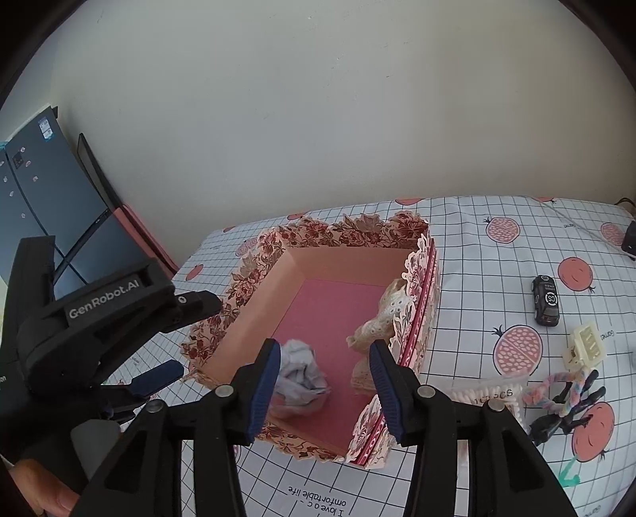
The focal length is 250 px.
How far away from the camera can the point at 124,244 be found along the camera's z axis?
3.736 ft

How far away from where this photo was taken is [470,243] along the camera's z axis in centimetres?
32.8

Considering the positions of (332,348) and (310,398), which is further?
(332,348)

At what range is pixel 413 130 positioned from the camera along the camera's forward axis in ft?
1.328

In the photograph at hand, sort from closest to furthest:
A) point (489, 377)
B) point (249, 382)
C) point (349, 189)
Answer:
point (249, 382), point (489, 377), point (349, 189)

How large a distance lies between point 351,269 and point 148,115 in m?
0.953

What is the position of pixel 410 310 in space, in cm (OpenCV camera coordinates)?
(7.1, 2.4, 18.6)

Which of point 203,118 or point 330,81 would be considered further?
point 203,118

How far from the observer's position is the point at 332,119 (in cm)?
45.5

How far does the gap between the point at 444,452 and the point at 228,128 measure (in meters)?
0.760

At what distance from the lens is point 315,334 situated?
13.21 inches

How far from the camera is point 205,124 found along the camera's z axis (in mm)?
567

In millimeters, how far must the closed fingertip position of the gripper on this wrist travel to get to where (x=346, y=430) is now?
159

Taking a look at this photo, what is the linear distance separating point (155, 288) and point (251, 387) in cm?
6.0

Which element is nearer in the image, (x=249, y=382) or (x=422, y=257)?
(x=249, y=382)

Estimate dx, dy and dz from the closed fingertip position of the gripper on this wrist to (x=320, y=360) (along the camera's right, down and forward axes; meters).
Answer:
(-0.003, 0.065, 0.174)

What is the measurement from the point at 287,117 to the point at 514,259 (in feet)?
1.807

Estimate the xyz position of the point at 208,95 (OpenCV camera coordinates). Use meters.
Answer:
(-0.318, -0.519, 0.481)

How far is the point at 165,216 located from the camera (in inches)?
41.73

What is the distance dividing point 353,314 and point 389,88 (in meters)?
0.433

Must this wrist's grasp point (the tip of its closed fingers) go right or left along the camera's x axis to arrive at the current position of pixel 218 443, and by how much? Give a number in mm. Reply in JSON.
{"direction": "left", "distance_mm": 30}

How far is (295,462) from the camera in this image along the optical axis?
8.62 inches

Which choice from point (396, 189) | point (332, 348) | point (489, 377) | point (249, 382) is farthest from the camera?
point (396, 189)

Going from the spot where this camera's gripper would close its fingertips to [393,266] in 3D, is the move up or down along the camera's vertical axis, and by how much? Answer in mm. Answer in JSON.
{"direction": "up", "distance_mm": 55}

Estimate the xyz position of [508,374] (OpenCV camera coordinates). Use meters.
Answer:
(0.195, 0.098, 0.186)

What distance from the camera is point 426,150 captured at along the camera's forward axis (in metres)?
0.428

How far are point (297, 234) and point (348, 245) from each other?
3.01 inches
